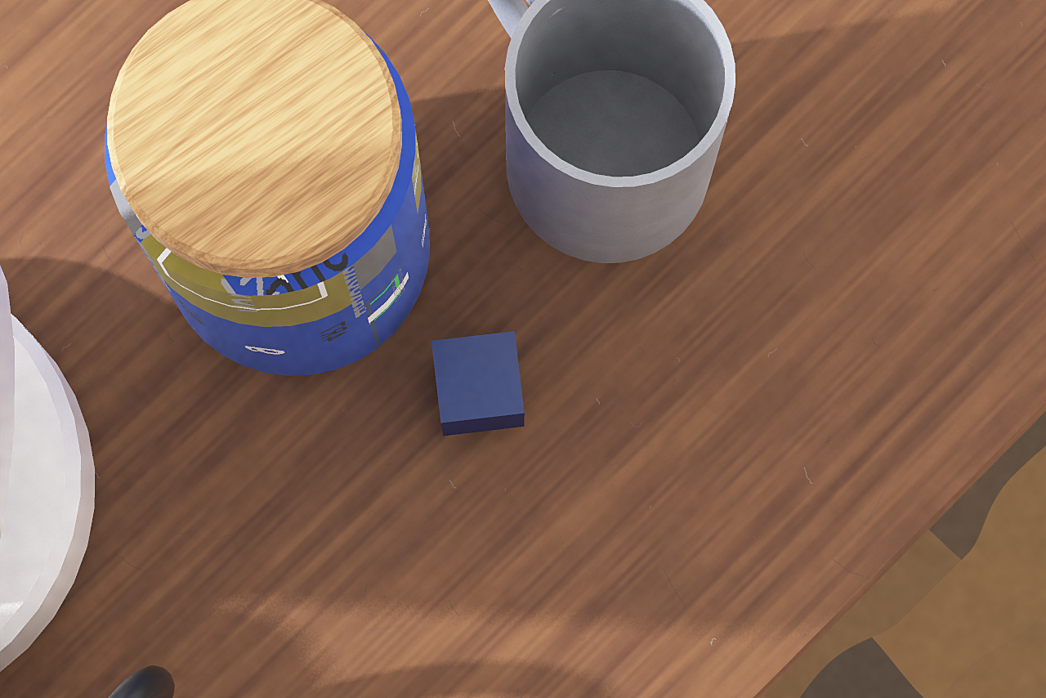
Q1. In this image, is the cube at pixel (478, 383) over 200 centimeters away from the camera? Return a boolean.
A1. False

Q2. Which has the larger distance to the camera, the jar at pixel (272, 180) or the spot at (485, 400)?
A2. The spot at (485, 400) is further away.

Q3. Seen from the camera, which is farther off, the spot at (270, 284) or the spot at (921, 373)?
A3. The spot at (921, 373) is further away.

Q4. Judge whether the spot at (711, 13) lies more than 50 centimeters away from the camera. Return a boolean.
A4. True

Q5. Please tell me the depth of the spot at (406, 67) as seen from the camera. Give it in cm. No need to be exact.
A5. It's 85 centimeters away.

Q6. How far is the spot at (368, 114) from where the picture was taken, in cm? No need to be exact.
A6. 70 centimeters or so.

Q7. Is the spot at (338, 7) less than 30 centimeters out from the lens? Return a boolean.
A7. False

